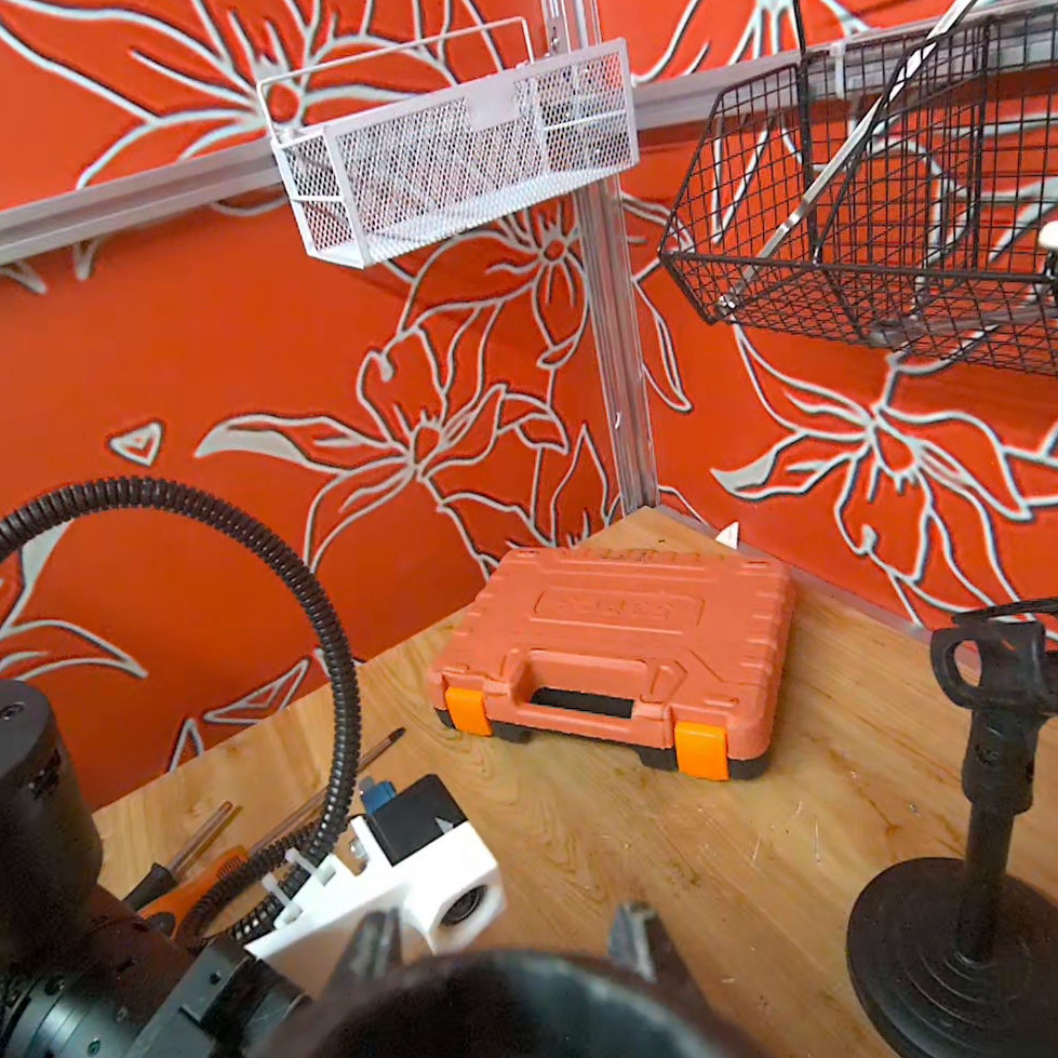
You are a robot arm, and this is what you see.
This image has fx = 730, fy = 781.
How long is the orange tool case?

Around 26.7cm, longest side.

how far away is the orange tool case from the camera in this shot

57.4cm or so.

